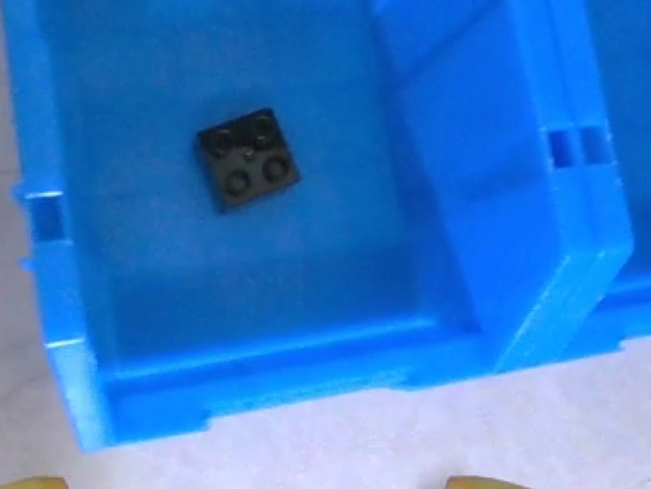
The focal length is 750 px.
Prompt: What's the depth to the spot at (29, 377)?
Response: The spot at (29, 377) sits 0.277 m from the camera.

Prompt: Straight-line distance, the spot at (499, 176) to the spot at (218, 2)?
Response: The spot at (218, 2) lies at a distance from the spot at (499, 176) of about 0.145 m.

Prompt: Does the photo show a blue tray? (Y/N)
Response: Y

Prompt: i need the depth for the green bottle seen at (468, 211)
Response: I can't spot any green bottle.

